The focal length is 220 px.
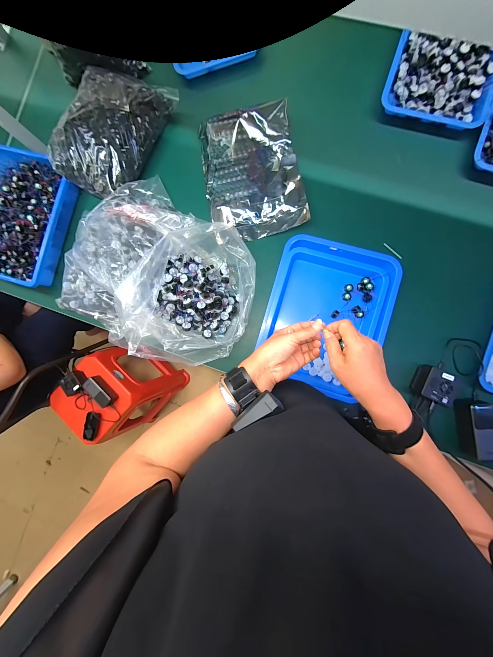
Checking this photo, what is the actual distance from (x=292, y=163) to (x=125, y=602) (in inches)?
30.46

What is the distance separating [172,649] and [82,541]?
0.332ft

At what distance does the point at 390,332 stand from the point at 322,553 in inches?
31.43

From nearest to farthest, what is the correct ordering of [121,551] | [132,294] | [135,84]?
[121,551] → [132,294] → [135,84]

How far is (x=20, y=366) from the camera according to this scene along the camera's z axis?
2.664ft

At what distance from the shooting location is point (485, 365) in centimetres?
52.5

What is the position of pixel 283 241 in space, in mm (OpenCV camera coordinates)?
(104, -248, 617)

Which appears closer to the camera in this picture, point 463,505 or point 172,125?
point 463,505

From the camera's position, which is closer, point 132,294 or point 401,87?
point 132,294

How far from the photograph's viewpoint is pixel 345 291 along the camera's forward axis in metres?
0.576

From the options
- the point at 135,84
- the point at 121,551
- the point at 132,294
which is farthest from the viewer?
the point at 135,84

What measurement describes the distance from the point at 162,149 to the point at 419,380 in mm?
986

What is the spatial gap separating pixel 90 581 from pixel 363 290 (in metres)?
0.638

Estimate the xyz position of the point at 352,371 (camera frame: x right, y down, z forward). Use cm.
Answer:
(14.9, 6.0, 30.5)

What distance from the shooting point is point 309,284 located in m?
0.597

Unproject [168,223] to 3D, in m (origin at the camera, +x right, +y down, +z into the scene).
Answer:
(-0.196, -0.264, 0.549)

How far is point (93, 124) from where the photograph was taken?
0.551 meters

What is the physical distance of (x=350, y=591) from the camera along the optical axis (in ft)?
0.455

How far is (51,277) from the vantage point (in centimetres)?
65.9

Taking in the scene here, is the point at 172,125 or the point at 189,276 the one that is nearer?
the point at 189,276

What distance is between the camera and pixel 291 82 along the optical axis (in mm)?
643

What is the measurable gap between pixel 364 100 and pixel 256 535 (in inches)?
37.38

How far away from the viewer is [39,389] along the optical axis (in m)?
0.935
